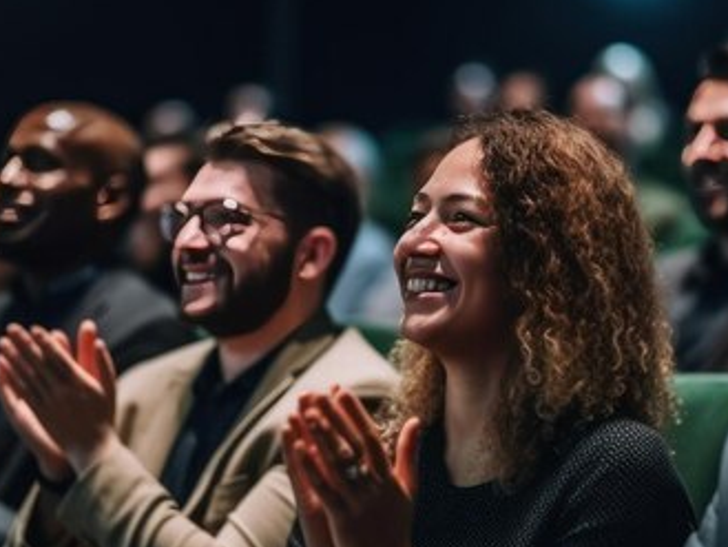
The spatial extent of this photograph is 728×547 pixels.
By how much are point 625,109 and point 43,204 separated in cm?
338

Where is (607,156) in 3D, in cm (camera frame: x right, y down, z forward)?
(27, -13, 207)

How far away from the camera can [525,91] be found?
23.2 ft

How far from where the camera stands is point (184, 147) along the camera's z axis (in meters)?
4.25

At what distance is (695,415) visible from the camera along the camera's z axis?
2239 millimetres

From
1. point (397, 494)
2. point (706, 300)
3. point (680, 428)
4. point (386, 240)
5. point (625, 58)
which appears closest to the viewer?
point (397, 494)

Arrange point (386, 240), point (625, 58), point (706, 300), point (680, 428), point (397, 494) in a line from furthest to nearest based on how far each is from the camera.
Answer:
point (625, 58) → point (386, 240) → point (706, 300) → point (680, 428) → point (397, 494)

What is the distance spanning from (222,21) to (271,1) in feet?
0.81

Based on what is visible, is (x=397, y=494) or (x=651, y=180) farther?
(x=651, y=180)

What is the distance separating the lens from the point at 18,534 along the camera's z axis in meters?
2.44

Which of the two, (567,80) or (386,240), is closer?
(386,240)

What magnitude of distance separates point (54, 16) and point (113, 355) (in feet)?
18.6

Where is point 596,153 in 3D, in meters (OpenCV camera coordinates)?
(0.26, -0.13, 2.06)

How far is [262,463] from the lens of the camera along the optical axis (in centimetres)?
233

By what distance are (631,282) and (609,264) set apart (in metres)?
0.04

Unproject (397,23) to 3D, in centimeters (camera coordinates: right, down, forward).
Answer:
(16, -119, 878)

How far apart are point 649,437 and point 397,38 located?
702cm

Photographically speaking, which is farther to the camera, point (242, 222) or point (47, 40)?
point (47, 40)

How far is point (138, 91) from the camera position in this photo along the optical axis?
27.6 feet

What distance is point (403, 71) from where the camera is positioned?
29.0ft

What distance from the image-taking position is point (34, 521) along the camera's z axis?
247 centimetres

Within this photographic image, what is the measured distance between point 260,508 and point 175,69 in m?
6.41

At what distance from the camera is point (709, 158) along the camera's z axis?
3043 millimetres
